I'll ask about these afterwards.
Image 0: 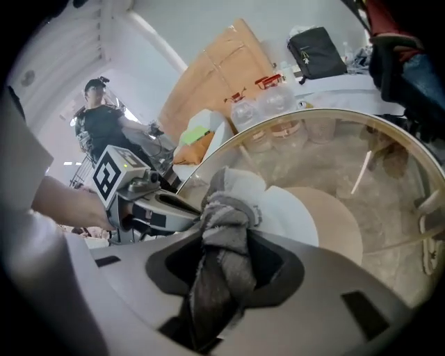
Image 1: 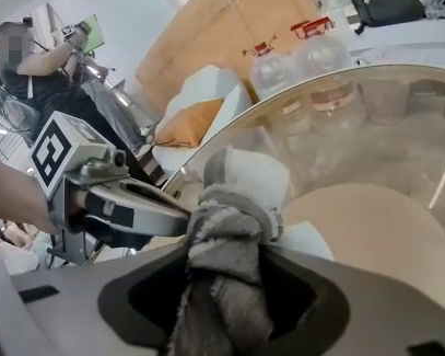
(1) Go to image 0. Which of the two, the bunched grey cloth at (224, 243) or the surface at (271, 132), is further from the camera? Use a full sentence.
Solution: As for the bunched grey cloth at (224, 243) and the surface at (271, 132), the farther away is the surface at (271, 132).
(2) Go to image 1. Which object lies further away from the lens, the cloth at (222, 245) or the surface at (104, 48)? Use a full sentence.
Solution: Between the cloth at (222, 245) and the surface at (104, 48), the object deeper in the scene is the surface at (104, 48).
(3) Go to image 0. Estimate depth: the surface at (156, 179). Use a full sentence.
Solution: The depth of the surface at (156, 179) is 18.0 cm.
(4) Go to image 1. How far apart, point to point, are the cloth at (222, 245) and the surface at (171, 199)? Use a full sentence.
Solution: The distance of the cloth at (222, 245) from the surface at (171, 199) is about 11.8 cm.
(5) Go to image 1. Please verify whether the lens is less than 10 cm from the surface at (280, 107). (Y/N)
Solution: N
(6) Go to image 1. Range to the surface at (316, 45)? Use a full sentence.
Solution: From the lens, the surface at (316, 45) is about 50.6 cm away.
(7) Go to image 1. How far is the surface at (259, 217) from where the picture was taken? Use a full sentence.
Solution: The camera is separated from the surface at (259, 217) by 10.6 cm.
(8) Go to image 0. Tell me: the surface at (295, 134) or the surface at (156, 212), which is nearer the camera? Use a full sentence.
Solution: Looking at the surface at (295, 134) and the surface at (156, 212), the camera sits closer to the surface at (156, 212).
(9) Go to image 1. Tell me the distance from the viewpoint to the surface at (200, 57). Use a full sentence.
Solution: The distance between the lens and the surface at (200, 57) is 113.2 cm.
